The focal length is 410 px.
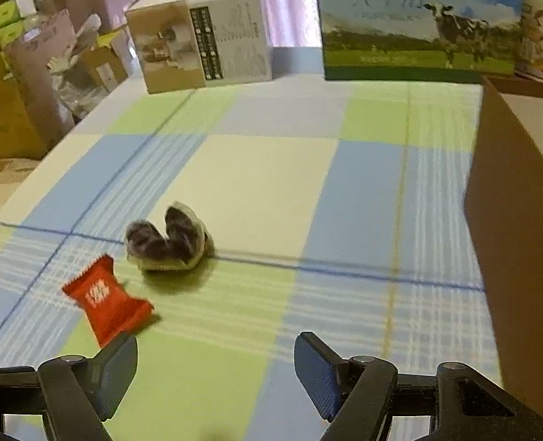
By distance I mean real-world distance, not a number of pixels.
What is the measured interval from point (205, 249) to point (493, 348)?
21.7 centimetres

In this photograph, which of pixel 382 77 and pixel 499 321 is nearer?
pixel 499 321

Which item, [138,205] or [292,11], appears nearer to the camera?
[138,205]

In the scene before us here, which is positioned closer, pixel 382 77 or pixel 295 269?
pixel 295 269

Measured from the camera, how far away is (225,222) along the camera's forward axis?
0.34 m

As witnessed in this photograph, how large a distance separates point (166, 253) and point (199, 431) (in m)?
0.12

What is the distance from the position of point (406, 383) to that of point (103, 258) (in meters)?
0.25

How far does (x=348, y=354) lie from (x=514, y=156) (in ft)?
0.51

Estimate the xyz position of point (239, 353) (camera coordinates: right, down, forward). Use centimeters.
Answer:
(-1.9, 8.3, 24.9)

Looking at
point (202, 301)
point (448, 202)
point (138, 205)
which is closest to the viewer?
point (202, 301)

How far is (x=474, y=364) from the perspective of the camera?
0.22 metres

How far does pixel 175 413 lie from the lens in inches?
8.65

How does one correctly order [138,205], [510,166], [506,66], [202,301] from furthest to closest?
[506,66] > [138,205] > [202,301] > [510,166]

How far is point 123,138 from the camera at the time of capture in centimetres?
47.2

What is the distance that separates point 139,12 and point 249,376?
1.519 ft

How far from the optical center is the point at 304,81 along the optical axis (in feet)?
1.73

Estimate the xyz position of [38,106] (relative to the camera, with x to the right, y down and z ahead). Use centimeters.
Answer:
(-64.9, -33.7, 100.6)

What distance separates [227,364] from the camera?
0.24 m

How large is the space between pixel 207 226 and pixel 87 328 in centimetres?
12.8

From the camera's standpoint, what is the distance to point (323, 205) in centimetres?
34.4

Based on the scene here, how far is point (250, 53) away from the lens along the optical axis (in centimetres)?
51.2

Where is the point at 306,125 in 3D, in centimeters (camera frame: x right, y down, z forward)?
(4.0, -10.3, 44.2)

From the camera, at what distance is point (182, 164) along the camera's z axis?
41.4cm
